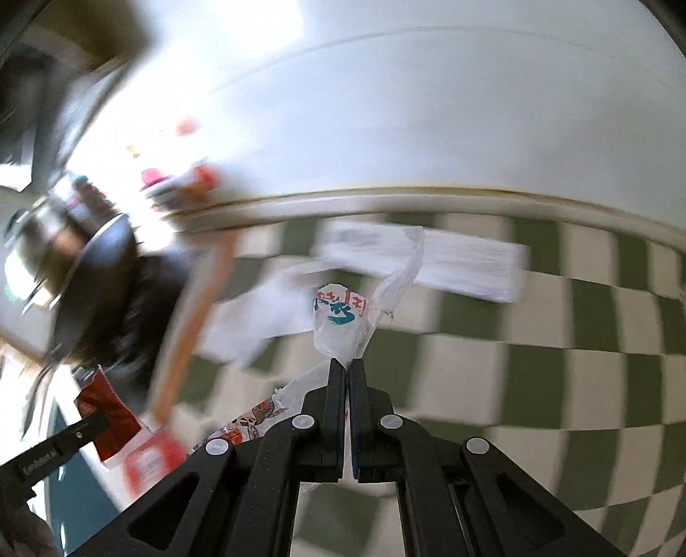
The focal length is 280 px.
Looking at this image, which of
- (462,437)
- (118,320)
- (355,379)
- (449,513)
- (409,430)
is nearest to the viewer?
(449,513)

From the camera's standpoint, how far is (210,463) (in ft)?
0.184

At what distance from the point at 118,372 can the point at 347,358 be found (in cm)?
51.2

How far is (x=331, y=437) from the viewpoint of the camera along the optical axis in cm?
7.4

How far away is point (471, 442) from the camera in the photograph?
0.208 feet

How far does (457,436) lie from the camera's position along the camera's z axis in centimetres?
20.8

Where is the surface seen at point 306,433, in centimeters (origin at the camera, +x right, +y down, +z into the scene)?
(-1.1, 4.6, 7.3)

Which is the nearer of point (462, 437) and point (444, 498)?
point (444, 498)

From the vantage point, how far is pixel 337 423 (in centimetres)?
8.0

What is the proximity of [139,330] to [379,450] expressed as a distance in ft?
1.665

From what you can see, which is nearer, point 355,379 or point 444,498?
point 444,498

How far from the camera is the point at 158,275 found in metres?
0.471

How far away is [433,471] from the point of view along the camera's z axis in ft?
0.176

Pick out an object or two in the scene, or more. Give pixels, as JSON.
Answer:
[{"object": "white wall", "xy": [438, 125]}, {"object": "red wrapper", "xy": [108, 417]}]

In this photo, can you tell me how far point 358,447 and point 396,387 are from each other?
0.199 m

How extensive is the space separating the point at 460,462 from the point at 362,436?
0.031 m

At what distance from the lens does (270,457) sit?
0.061 metres

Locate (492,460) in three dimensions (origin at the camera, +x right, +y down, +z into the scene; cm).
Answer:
(4.1, 4.9, 5.5)
